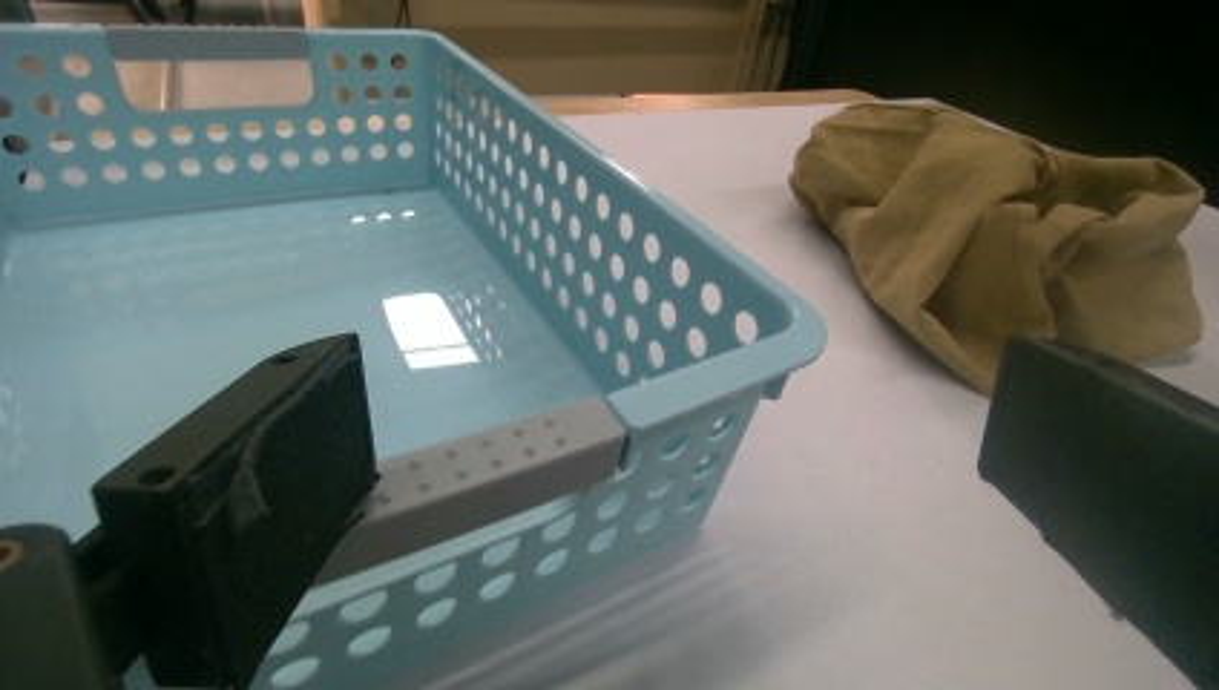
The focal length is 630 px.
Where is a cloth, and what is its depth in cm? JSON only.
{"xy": [1010, 237], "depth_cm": 25.1}
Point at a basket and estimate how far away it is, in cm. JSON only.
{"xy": [231, 231], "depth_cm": 30.3}
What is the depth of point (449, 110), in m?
0.324
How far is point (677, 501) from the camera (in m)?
0.175
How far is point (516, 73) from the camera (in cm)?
166.5
